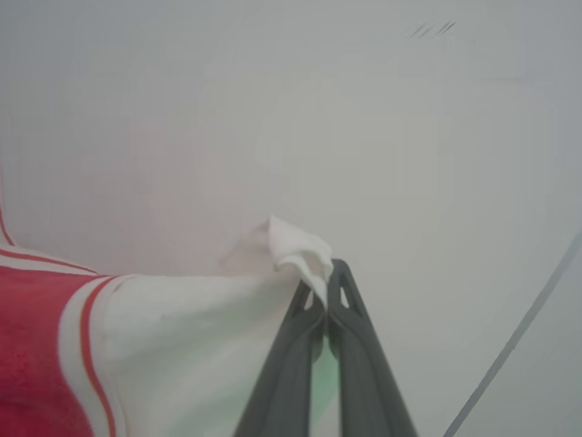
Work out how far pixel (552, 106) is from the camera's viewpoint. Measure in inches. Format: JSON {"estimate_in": 15.2}
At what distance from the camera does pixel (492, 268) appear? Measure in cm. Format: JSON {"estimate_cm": 42.9}
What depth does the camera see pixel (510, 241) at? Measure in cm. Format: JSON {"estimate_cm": 41.9}
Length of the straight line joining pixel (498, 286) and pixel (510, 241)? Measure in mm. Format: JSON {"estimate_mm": 73}
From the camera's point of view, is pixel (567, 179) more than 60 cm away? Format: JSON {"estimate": false}
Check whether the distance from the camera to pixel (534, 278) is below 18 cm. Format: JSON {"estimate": false}
